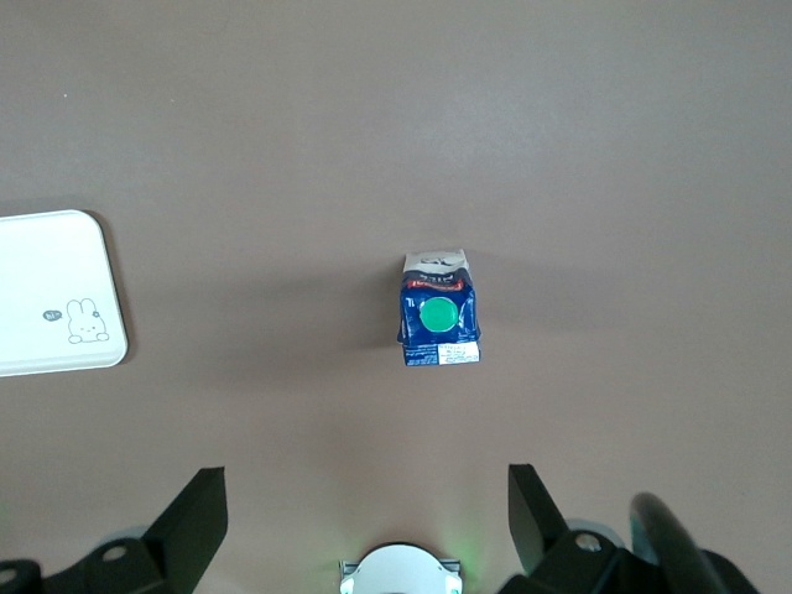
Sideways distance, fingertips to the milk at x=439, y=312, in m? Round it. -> right 0.05
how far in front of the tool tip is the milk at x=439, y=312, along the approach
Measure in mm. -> 283
